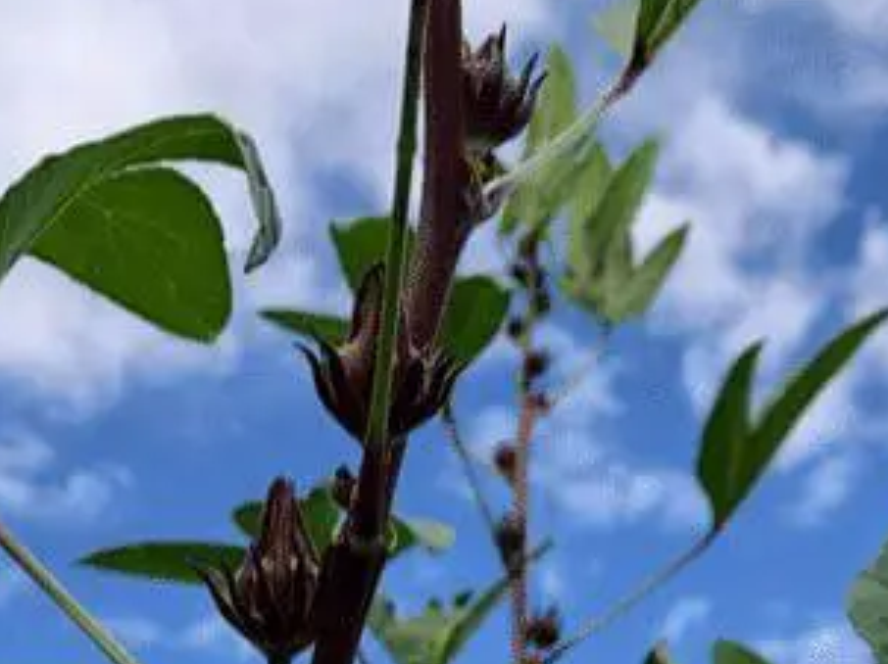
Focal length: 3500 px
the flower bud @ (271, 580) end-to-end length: 0.030 metres
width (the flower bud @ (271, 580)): 0.019 metres
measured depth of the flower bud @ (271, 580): 0.576 metres
